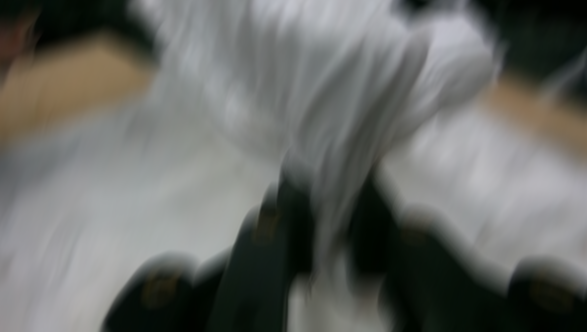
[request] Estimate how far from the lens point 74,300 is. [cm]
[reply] 21.3 centimetres
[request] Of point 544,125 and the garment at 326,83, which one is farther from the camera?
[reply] point 544,125
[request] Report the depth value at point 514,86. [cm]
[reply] 37.5 centimetres
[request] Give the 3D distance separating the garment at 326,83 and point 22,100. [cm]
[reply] 46.2 centimetres
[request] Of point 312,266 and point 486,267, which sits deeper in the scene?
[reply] point 486,267
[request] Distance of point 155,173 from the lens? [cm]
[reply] 29.0 centimetres
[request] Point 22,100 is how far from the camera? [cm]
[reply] 37.2 centimetres
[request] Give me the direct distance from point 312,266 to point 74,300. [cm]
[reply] 21.8 centimetres
